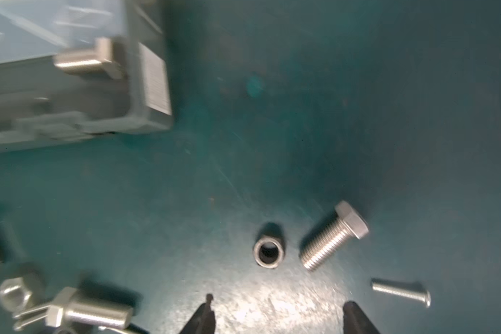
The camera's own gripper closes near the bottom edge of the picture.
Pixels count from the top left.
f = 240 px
* **forward gap from the jaw tips along the gripper's pointing direction to the hex bolt at <347, 227> (cm):** 6.6
* **the hex bolt at <347, 227> side-to-side offset from the jaws (cm):** right 4.8
